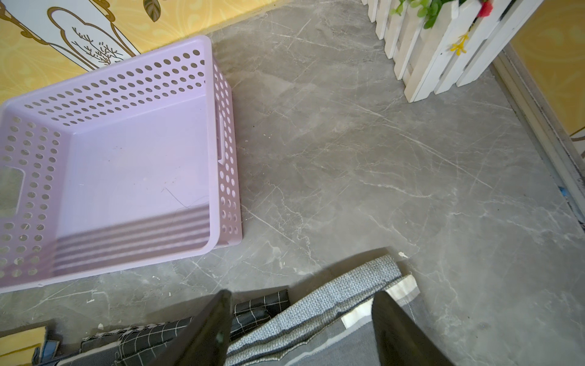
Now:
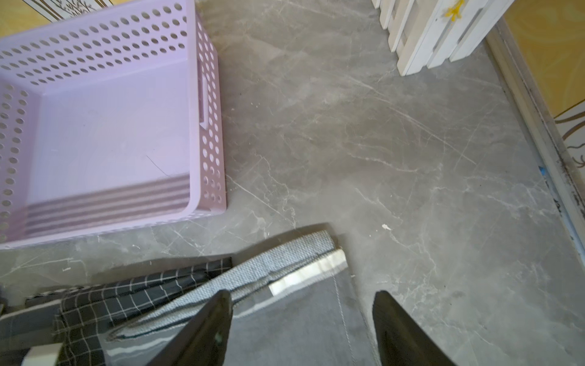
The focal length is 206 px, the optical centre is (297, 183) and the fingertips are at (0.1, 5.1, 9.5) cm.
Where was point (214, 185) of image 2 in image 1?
[230, 217]
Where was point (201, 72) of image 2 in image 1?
[218, 111]
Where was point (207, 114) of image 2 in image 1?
[223, 150]
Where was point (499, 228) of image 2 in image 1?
[522, 254]
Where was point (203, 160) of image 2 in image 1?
[221, 194]
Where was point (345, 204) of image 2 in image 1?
[360, 232]
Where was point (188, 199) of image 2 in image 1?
[206, 232]
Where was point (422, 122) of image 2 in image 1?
[433, 147]
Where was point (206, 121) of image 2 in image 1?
[223, 156]
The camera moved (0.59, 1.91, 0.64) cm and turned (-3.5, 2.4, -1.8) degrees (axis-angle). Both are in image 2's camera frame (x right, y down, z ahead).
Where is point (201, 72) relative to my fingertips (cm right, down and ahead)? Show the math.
Same point in image 1: (218, 111)
Lens distortion: small, but non-square pixels can throw off triangulation
Estimated depth ≈ 23.4 cm
Right of the camera ≈ -10.9 cm
Down from the camera ≈ -11.8 cm
Offset = (right, down, depth) - fingertips = (-10.9, -11.8, 23.4) - (0.1, 5.1, 9.5) = (-11.0, -16.9, 13.9) cm
Between the fingers? no
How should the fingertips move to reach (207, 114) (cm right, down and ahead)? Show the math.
Same point in image 1: (223, 150)
Lens distortion: small, but non-square pixels can throw off triangulation
Estimated depth ≈ 23.8 cm
Right of the camera ≈ -10.4 cm
Down from the camera ≈ -7.5 cm
Offset = (right, down, depth) - fingertips = (-10.4, -7.5, 23.8) - (0.1, 5.1, 9.5) = (-10.5, -12.6, 14.3) cm
Between the fingers? no
